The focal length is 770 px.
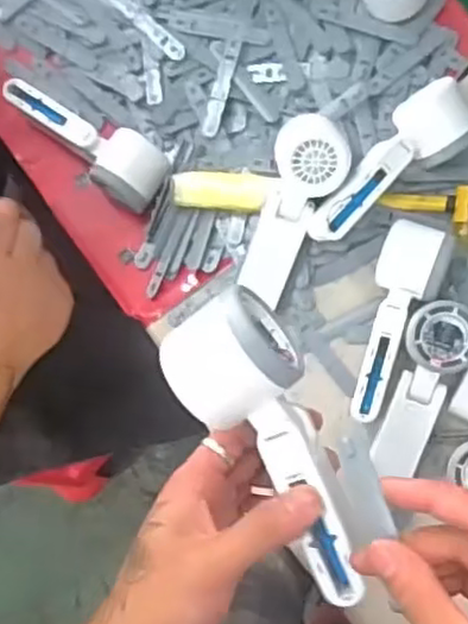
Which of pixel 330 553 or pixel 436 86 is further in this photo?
pixel 436 86

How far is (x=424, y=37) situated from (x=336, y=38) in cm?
7.7

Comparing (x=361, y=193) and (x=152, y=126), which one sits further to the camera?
(x=152, y=126)

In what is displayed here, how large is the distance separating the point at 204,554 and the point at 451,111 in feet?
1.431

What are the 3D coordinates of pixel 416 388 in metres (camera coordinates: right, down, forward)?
(0.151, 0.064, 0.626)

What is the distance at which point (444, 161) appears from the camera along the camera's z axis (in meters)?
0.653

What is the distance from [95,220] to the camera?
0.726 m

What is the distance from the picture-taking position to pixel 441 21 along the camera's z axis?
0.704 metres

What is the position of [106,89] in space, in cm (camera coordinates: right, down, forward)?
(-11.6, -20.3, 73.8)

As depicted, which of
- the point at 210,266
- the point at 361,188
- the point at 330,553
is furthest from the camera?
the point at 210,266

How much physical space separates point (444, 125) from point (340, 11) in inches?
5.98

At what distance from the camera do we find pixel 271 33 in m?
0.715

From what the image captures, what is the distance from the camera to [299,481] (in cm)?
37.6

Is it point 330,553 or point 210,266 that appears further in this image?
point 210,266

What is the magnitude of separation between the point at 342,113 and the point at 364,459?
0.394 m

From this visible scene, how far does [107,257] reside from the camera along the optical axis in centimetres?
72.7

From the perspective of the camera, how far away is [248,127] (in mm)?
702

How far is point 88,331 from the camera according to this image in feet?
2.817

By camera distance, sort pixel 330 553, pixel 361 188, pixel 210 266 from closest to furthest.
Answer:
pixel 330 553 < pixel 361 188 < pixel 210 266

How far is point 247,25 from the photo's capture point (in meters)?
0.720

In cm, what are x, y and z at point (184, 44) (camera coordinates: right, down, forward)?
(-4.3, -23.9, 72.2)

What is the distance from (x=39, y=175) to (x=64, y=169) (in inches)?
1.18

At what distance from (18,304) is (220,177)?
0.677ft
